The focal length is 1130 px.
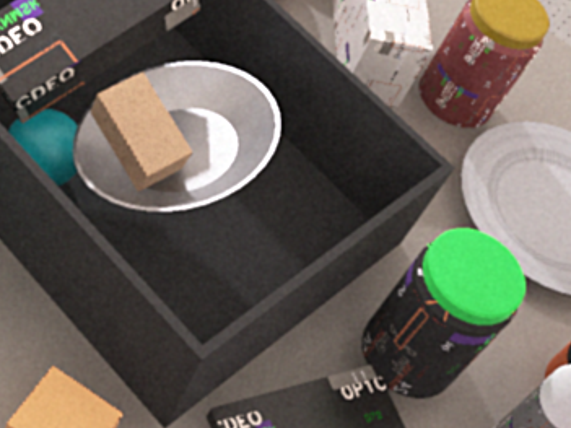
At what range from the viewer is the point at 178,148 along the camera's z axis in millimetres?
882

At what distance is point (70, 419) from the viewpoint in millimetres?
828

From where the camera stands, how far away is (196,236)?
0.99 m

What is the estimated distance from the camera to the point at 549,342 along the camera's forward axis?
1.04 meters

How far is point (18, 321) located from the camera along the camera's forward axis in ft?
2.93

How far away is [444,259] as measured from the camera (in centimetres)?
87.4

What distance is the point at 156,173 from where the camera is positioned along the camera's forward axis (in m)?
0.88

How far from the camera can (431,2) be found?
1.26 m

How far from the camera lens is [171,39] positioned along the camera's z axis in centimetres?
110.8
